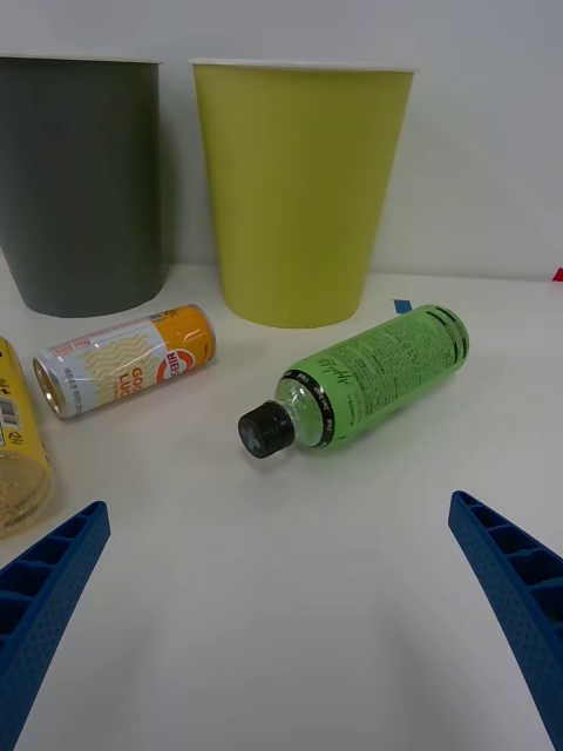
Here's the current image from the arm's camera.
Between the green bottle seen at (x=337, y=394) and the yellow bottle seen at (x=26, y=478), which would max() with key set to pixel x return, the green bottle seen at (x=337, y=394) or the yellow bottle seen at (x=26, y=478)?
the green bottle

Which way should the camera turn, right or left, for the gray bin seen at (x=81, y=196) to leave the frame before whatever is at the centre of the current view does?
right

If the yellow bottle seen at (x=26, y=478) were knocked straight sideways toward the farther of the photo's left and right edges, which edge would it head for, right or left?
right

